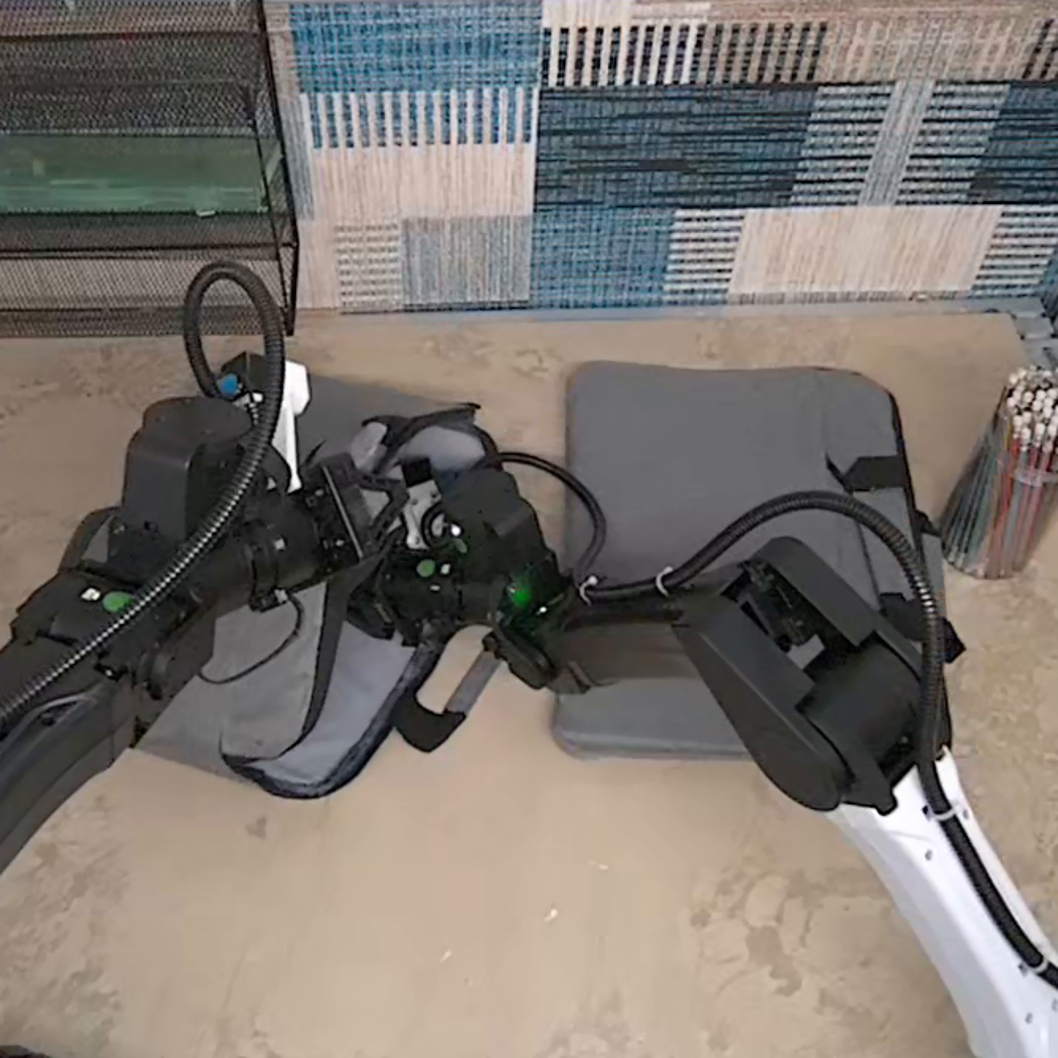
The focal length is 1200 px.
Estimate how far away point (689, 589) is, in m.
0.72
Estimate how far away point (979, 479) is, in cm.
98.2
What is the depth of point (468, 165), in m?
1.14
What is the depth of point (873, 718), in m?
0.64
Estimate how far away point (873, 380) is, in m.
1.15
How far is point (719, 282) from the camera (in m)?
1.26
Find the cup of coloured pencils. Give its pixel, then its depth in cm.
(1050, 426), 89.9 cm
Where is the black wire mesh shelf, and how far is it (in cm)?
(35, 146), 103.3 cm
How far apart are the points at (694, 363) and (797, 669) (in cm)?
59.4
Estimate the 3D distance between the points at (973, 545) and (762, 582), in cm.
41.6
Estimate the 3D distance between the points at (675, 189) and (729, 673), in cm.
64.1
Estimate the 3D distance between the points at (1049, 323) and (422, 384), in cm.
65.8
